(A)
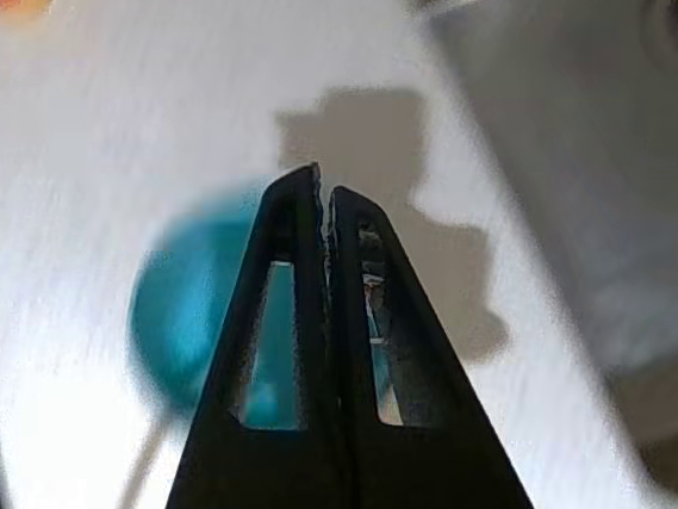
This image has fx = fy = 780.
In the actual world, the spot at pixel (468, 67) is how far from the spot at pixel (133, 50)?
Approximately 30.2 cm
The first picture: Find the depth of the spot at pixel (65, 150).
Approximately 43.0 cm
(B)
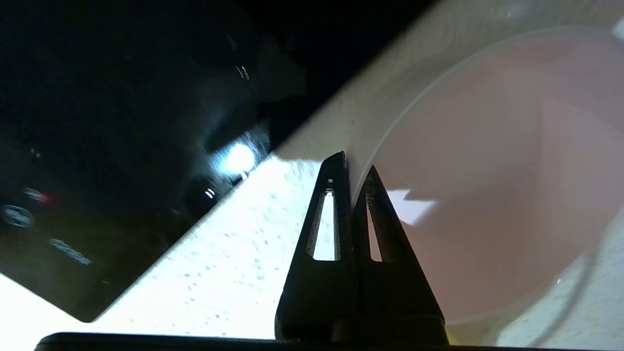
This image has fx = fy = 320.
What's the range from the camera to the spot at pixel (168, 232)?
Approximately 17.6 cm
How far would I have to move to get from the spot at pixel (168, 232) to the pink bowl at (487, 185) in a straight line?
Approximately 18.0 cm
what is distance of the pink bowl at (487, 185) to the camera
Approximately 17.6 cm
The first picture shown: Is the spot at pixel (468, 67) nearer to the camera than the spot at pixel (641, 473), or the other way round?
The spot at pixel (641, 473)
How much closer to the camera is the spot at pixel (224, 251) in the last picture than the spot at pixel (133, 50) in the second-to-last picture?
26.4 cm
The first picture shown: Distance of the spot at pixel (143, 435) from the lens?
Approximately 38.1 cm
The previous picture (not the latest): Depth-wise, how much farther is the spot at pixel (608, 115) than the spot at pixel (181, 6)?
Approximately 16.7 cm
